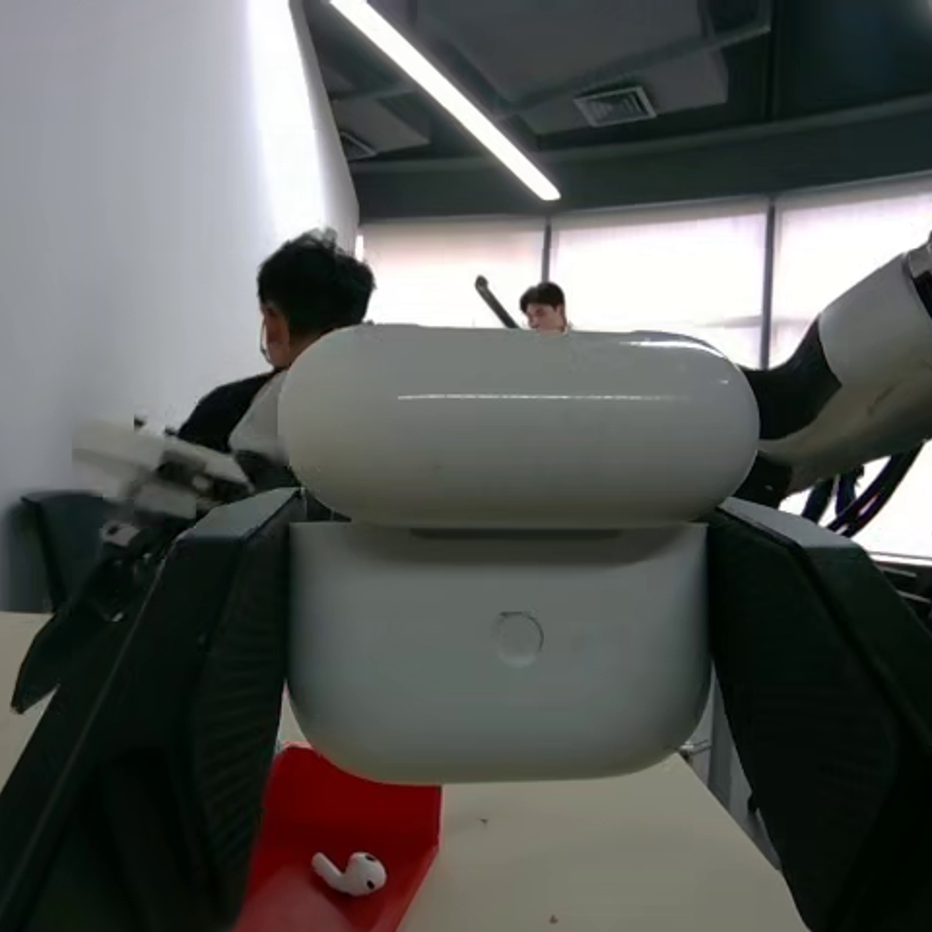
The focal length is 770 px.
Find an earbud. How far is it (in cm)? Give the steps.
Pixel: (364, 874)
Opposite edges: (317, 874), (385, 874)
Size in pixels = 385 − 317 = 68 px
Actual size ≈ 3.0 cm
Depth = focal length × actual size / size in pixels = 770 × 3.0 / 68 = 34.0 cm
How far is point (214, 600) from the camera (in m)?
0.070
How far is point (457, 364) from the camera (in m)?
0.080
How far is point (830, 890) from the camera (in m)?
0.067
